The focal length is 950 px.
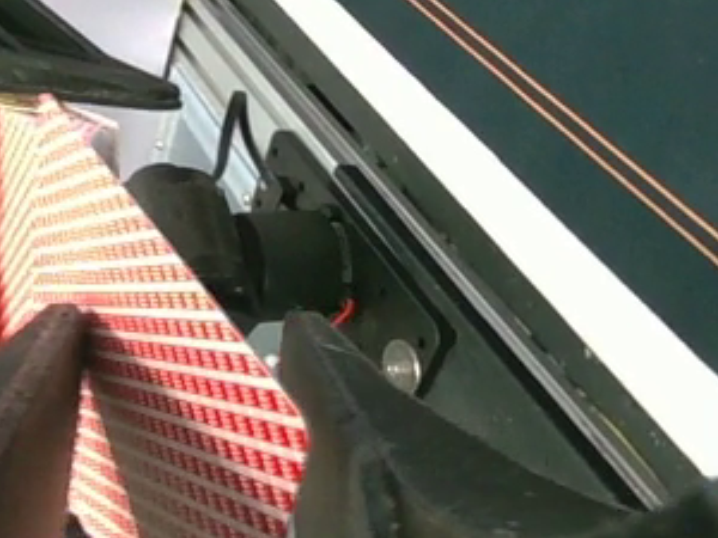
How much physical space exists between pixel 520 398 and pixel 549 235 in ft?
0.246

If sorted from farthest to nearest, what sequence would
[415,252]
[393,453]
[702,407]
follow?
[415,252], [702,407], [393,453]

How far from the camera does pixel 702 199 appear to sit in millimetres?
359

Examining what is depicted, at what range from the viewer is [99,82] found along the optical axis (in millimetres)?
219

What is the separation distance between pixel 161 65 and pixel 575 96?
45.2cm

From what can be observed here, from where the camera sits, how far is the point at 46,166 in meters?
0.155

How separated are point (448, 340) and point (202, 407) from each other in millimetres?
363

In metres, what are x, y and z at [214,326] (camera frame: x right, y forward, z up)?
(-0.018, 0.118, -0.007)

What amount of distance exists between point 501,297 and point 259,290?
126mm

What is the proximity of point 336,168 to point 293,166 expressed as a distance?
41mm

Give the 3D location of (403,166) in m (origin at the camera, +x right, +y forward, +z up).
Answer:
(0.022, 0.508, 0.055)

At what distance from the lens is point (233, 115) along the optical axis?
0.650 metres

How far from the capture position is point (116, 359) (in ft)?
0.454

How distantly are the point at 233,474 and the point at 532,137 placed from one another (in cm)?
33.4

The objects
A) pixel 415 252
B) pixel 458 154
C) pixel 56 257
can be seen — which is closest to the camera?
pixel 56 257

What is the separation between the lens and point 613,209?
0.392 metres

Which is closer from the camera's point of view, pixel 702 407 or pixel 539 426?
pixel 702 407

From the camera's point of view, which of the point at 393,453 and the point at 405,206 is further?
the point at 405,206

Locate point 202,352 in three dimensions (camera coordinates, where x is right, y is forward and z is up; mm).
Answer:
(-20, 120, -11)

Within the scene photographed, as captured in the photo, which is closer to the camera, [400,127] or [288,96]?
[400,127]

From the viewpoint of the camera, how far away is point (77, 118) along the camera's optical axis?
17.4 centimetres

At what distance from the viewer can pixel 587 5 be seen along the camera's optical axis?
39.7 centimetres

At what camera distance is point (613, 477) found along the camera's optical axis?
0.403m
